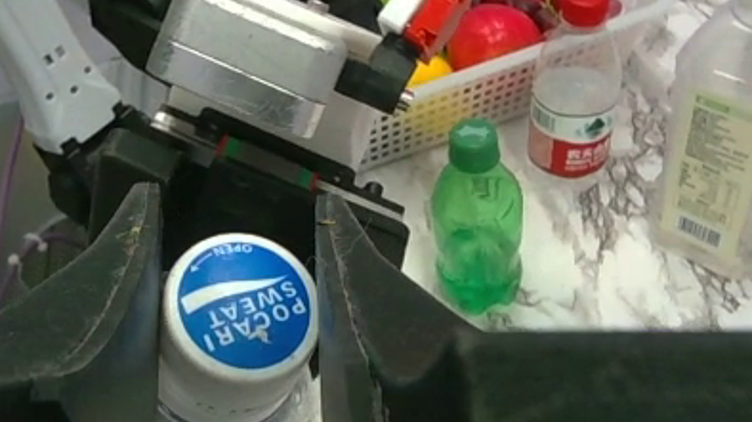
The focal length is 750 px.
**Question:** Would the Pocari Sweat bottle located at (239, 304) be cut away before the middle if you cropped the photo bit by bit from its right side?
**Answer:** no

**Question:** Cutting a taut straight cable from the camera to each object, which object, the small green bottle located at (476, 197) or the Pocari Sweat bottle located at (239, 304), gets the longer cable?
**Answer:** the small green bottle

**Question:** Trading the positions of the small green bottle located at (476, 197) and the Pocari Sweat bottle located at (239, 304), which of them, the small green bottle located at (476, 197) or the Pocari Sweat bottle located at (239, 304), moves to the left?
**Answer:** the small green bottle

